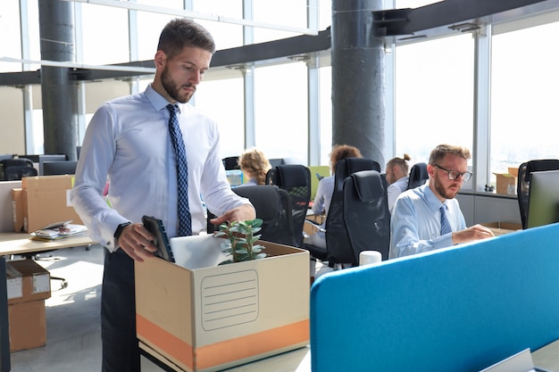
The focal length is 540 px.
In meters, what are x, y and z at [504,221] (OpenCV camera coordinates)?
(2.56, 0.41, 6.19)

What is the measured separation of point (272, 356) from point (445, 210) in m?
1.61

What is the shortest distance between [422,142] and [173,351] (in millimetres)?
6432

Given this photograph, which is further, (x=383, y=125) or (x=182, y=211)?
(x=383, y=125)

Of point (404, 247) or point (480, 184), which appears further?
point (480, 184)

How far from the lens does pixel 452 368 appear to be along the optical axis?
1.18 m

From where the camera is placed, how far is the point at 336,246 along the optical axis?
4512 mm

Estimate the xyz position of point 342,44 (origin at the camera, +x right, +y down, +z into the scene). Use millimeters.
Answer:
(780, -1760, 6754)

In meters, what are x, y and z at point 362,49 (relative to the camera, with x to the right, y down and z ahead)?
(1.02, -1.67, 6.67)

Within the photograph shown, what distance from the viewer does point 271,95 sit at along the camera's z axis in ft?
32.2

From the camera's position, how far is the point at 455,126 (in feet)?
22.6

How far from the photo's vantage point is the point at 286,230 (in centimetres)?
385

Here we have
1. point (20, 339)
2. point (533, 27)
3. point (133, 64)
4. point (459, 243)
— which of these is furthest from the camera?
point (133, 64)

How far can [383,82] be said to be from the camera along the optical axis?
686 centimetres

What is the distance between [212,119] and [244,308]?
2.98 ft

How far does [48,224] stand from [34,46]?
8.46 m

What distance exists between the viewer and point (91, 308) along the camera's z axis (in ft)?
15.4

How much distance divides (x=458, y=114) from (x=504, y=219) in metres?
1.46

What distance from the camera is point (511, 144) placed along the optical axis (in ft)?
21.0

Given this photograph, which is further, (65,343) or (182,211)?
(65,343)

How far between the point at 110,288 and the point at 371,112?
211 inches

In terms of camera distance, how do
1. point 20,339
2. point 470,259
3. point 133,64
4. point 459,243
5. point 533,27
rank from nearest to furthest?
point 470,259 < point 459,243 < point 20,339 < point 533,27 < point 133,64

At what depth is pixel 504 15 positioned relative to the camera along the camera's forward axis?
19.0 ft
